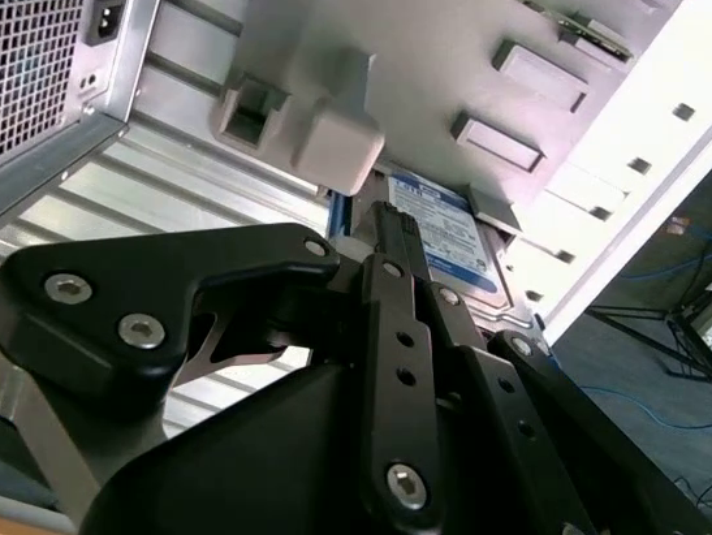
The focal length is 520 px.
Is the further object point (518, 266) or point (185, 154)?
point (518, 266)

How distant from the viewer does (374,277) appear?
115mm

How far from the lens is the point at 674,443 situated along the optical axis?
1.674 meters

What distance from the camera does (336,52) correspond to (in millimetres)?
305

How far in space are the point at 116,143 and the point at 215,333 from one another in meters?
0.294

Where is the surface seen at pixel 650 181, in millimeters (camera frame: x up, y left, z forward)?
(58, -199, 349)

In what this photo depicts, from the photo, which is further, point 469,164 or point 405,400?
point 469,164

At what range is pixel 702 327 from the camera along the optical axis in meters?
1.269

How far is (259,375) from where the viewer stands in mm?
455

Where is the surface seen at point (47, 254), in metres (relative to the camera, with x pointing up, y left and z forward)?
(0.002, 0.048, 0.079)

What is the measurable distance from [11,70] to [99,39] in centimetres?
7.0

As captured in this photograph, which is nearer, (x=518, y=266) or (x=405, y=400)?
(x=405, y=400)

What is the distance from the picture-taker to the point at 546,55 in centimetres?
30.0

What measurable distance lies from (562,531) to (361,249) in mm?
86

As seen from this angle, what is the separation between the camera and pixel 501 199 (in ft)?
1.147

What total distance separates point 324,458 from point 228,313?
42mm

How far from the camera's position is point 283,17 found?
296mm

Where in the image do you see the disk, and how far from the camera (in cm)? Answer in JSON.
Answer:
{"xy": [449, 237], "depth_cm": 27.7}
